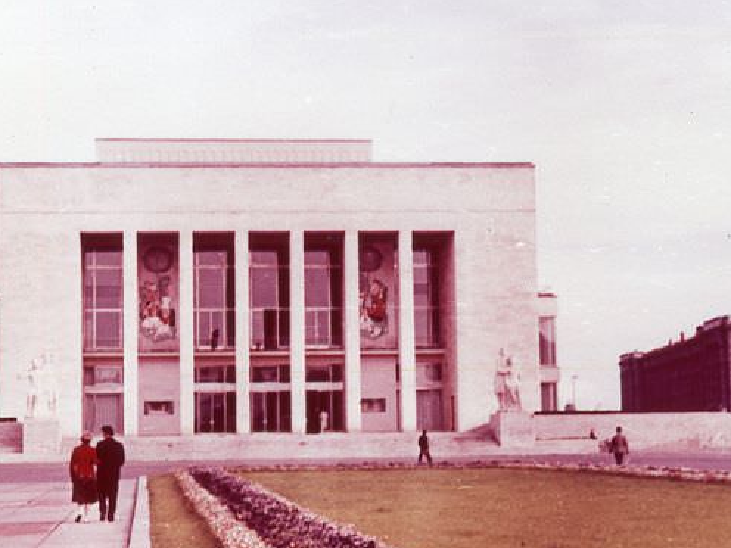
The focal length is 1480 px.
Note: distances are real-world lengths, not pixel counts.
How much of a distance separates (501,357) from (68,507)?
4411 cm

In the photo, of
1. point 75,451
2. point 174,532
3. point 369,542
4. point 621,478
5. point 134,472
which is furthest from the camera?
point 134,472

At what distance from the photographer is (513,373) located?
73.5 meters

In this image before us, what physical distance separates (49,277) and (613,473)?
157ft

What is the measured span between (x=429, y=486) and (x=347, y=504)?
23.1 feet

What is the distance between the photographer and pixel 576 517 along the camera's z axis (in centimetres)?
2221

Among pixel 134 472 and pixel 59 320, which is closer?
pixel 134 472

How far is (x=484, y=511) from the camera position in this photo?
78.6 feet

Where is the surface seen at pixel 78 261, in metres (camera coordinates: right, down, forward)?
(-15.47, -0.67, 79.54)

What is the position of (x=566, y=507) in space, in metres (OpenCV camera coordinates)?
(3.36, 3.90, 24.73)

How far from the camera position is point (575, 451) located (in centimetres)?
7034

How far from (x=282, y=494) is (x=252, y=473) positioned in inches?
547

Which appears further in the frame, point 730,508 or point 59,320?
point 59,320

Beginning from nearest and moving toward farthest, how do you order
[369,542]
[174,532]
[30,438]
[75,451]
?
[369,542] → [174,532] → [75,451] → [30,438]

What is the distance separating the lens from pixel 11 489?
40.4 m

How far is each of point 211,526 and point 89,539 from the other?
91.8 inches

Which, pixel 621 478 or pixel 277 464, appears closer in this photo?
pixel 621 478

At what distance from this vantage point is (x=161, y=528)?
22.5 metres

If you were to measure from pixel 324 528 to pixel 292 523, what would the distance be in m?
1.51

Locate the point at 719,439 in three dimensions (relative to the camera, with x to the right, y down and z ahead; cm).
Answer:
(1841, 861, 7702)

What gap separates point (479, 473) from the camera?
41429 mm

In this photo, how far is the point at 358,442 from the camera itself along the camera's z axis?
7182 centimetres

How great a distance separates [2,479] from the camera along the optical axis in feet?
158
